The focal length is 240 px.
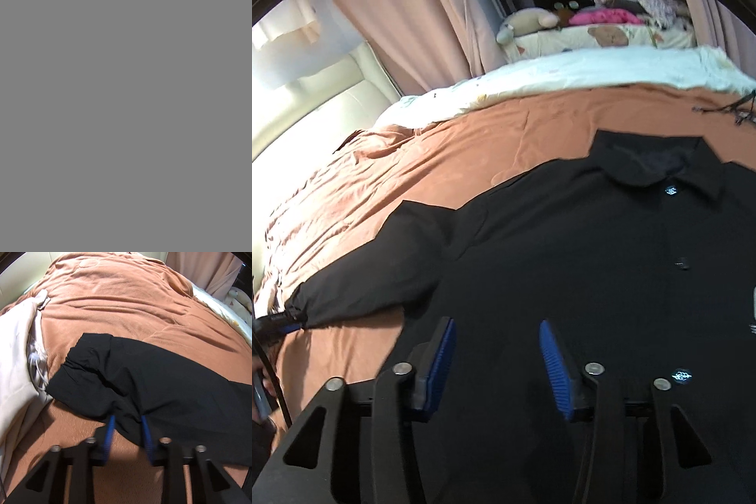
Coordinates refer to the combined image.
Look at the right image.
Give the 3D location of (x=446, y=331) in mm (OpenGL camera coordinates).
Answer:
(-25, -35, -100)

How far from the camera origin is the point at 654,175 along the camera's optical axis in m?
0.231

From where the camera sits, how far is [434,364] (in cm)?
7.9

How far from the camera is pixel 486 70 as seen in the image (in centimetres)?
106.7

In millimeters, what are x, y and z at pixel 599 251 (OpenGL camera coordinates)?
(88, 1, -212)

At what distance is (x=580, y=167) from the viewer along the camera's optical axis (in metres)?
0.281

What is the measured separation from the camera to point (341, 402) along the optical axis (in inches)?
2.02

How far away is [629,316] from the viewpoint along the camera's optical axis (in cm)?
16.8

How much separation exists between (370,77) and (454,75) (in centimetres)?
55.9

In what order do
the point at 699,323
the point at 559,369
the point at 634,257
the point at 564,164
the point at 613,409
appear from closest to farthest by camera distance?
1. the point at 613,409
2. the point at 559,369
3. the point at 699,323
4. the point at 634,257
5. the point at 564,164

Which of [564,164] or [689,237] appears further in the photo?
[564,164]

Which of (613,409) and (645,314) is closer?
(613,409)

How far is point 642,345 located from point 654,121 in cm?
43.2

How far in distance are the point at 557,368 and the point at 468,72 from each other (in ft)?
4.986

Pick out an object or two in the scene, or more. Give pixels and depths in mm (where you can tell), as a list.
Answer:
- black cord (743, 110)
- black collared jacket (616, 252): 205 mm
- orange bedspread (421, 163)
- white quilt (577, 73)

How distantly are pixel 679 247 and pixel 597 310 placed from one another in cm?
10.3

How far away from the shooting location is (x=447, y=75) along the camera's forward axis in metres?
1.150

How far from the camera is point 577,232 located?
232 millimetres
